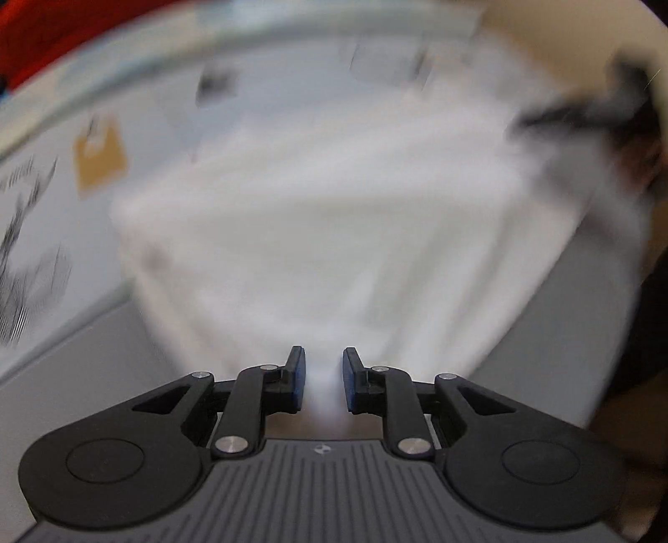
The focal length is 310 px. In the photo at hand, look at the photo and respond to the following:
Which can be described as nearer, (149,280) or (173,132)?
(149,280)

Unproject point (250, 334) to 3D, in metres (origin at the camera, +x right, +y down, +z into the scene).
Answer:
(-0.042, 0.031, 0.171)

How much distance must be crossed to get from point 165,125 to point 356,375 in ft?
1.035

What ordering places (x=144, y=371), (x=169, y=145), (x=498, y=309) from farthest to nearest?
1. (x=169, y=145)
2. (x=498, y=309)
3. (x=144, y=371)

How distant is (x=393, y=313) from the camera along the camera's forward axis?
7.73 inches

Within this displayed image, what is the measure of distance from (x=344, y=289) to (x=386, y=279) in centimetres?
3.0

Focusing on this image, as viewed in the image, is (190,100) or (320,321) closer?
(320,321)

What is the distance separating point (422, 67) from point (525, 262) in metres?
0.371

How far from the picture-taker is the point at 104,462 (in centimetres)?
4.6

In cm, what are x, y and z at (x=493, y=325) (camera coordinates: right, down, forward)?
(13.0, 3.5, 21.5)

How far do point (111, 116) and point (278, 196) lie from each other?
0.270 meters

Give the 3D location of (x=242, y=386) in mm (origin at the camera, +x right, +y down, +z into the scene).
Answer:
(-24, 31, 86)

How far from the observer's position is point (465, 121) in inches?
13.46

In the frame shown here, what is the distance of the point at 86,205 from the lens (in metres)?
0.216

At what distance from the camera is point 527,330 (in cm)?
22.0

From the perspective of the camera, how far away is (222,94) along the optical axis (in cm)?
30.3

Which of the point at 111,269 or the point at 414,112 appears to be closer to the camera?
the point at 111,269

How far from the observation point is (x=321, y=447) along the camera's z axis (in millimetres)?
62

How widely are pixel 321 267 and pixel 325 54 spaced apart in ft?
1.234

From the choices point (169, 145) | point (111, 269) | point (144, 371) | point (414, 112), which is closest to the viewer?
point (144, 371)

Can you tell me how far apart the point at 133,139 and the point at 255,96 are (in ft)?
0.475

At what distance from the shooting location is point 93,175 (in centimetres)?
23.2

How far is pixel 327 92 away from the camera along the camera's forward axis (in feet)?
1.065
